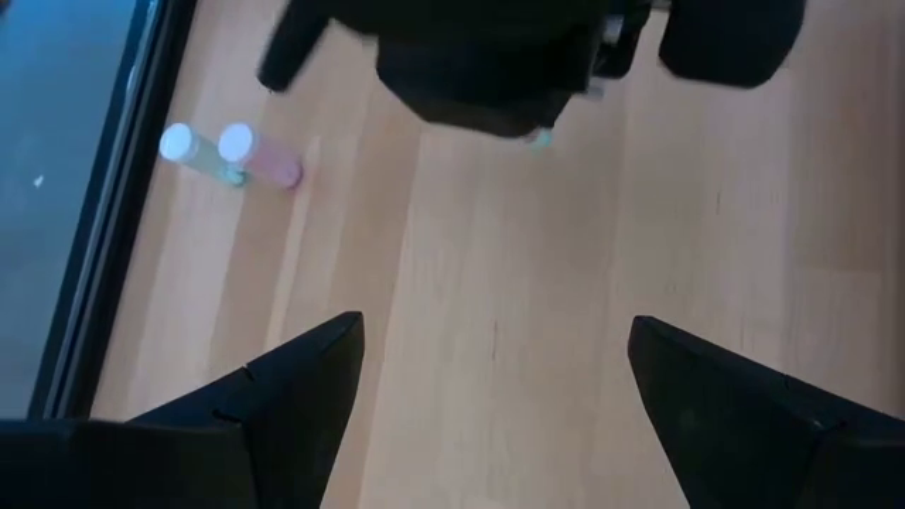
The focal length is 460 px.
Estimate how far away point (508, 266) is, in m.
0.302
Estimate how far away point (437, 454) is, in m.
0.291
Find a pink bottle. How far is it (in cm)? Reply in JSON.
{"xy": [246, 149], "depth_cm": 29.6}
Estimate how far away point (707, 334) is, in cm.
26.5
